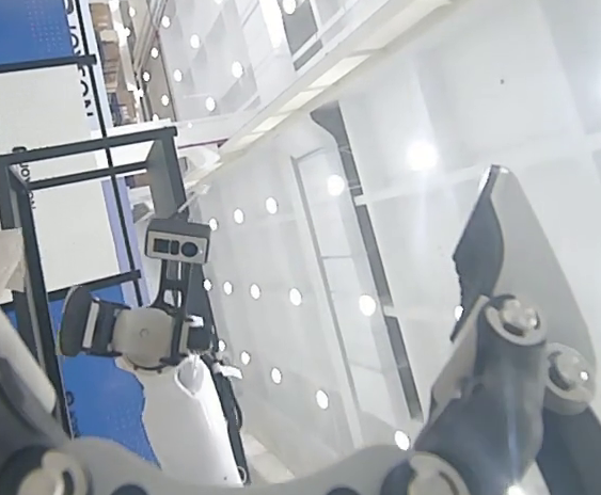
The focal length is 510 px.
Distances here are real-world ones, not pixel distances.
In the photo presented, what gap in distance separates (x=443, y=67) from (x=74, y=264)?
3.783 meters

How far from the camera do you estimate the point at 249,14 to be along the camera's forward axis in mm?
5193

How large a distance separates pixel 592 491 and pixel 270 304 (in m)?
6.640

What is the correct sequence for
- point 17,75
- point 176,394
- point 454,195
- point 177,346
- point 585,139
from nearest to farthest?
point 177,346, point 176,394, point 17,75, point 585,139, point 454,195

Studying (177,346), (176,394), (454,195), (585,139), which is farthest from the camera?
(454,195)

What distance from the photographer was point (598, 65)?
4119 millimetres

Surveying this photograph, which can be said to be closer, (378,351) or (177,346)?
(177,346)

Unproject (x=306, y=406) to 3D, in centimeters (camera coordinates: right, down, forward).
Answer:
(5.9, 189.0, 660.6)

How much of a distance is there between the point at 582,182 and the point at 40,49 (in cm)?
422.2

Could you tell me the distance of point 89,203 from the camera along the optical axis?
2985mm

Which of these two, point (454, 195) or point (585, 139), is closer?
point (585, 139)

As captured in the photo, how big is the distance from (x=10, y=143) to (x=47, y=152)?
2.253m

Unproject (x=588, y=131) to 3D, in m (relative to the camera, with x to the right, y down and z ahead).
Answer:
(2.327, -0.931, 4.244)

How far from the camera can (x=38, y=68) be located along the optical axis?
284.0cm

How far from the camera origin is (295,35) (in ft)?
17.223

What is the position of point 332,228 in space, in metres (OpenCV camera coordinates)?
(0.356, -0.216, 5.923)

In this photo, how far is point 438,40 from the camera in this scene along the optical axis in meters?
4.860

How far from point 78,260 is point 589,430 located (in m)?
3.197

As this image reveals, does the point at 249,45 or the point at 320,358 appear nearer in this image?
the point at 249,45

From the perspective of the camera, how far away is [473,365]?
8.3 centimetres

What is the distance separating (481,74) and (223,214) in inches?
145.99

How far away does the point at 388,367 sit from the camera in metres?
5.862

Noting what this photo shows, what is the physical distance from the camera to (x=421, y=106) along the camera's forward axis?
506.5cm
